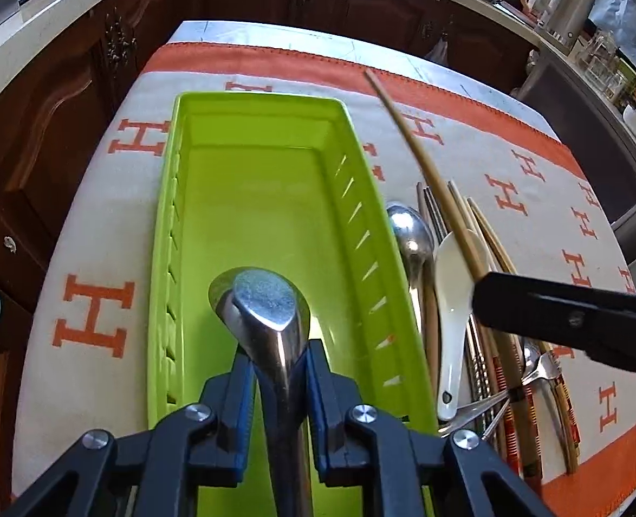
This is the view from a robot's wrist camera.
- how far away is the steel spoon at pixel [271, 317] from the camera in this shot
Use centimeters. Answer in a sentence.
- The steel spoon at pixel [271, 317] appears at a camera distance of 12.2 cm.
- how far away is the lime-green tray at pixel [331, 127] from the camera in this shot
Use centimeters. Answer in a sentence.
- The lime-green tray at pixel [331, 127] appears at a camera distance of 23.6 cm.
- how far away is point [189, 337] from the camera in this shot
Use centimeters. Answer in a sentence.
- Point [189, 337] appears at a camera distance of 16.1 cm.
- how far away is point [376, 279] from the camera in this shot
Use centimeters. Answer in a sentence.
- Point [376, 279] appears at a camera distance of 17.8 cm.
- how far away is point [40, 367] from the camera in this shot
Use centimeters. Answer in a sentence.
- Point [40, 367] appears at a camera distance of 12.8 cm.
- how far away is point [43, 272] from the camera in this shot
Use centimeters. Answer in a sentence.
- Point [43, 272] appears at a camera distance of 28.0 cm.
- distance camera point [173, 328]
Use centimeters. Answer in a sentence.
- Point [173, 328] is at a depth of 14.4 cm.
